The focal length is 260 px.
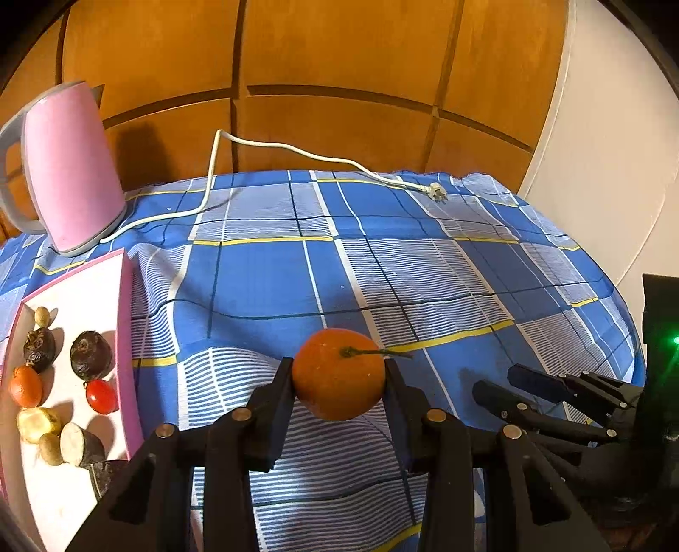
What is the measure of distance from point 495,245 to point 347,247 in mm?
251

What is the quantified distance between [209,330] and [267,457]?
12.8cm

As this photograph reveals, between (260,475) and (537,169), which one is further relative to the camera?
(537,169)

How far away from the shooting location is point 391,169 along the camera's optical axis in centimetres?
49.5

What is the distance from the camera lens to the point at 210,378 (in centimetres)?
14.5

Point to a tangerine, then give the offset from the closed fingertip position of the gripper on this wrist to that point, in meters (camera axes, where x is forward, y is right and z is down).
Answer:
(339, 373), offset (-0.035, 0.001, -0.005)

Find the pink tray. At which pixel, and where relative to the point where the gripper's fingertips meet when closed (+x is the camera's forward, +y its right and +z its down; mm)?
(127,323), offset (37, -178, -12)

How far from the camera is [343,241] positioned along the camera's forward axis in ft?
0.990

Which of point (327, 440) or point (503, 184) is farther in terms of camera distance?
point (503, 184)

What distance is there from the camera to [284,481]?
0.120 meters

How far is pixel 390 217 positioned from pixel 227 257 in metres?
0.225

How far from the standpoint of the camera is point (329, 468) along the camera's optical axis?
118 millimetres

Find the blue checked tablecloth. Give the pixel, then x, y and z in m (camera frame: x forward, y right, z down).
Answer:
(263, 271), at (0.250, -0.073, -0.024)

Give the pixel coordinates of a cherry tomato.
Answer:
(102, 395)

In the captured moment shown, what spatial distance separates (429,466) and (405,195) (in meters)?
0.433

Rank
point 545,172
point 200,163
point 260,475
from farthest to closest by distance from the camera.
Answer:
point 545,172
point 200,163
point 260,475

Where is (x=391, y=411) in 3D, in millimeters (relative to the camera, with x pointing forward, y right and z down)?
(89, 20, 43)

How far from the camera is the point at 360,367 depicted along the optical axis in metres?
0.096

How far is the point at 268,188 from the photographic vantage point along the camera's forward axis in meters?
0.370

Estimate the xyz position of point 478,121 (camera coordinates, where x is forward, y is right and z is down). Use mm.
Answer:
(432, 321, -397)

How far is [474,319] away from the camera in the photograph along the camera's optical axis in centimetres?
24.5
